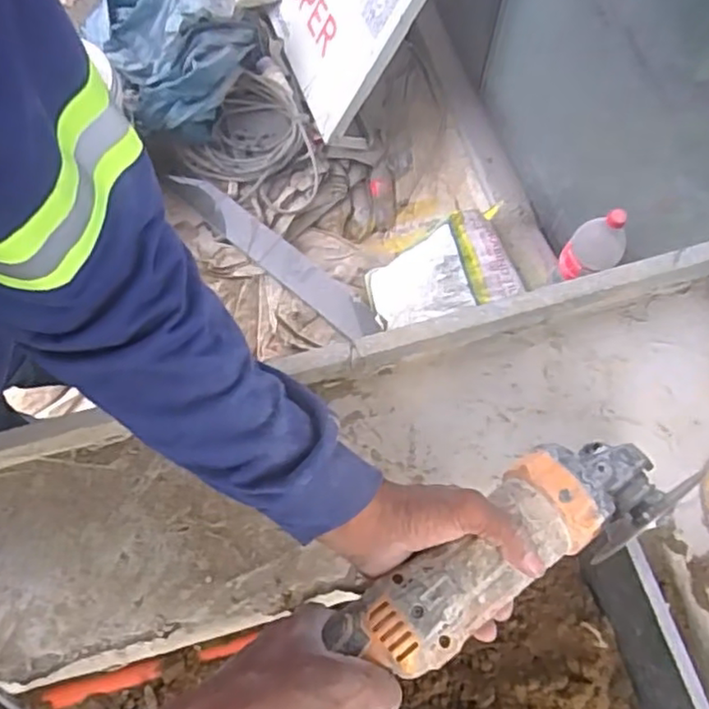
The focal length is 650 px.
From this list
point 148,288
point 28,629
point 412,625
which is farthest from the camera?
point 28,629

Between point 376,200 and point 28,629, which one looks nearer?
point 28,629

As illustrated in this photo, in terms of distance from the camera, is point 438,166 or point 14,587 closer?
point 14,587

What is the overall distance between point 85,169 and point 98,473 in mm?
335

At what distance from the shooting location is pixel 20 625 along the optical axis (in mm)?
523

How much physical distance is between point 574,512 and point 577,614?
0.180m

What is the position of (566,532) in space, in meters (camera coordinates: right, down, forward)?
(0.146, 0.123, 0.452)

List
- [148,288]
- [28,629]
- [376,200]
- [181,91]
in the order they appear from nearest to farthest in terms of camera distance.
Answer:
1. [148,288]
2. [28,629]
3. [181,91]
4. [376,200]

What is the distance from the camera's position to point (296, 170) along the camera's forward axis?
5.022ft

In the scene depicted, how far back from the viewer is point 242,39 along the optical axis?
58.65 inches

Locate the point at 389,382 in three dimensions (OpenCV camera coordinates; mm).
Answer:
(32, 25, 597)

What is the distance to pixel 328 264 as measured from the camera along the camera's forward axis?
1499 millimetres

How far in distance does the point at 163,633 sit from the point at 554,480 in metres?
0.329

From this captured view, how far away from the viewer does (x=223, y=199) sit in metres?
1.523

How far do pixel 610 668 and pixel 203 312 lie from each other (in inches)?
17.85

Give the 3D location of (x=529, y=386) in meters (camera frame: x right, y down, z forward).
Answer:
(0.160, 0.029, 0.597)

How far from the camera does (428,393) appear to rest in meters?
0.593

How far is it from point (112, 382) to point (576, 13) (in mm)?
1606

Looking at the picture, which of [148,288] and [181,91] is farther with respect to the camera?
[181,91]

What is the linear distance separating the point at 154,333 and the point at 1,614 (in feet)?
1.051

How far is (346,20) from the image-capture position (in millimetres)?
1460

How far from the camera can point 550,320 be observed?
0.611m

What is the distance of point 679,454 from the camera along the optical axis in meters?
0.571
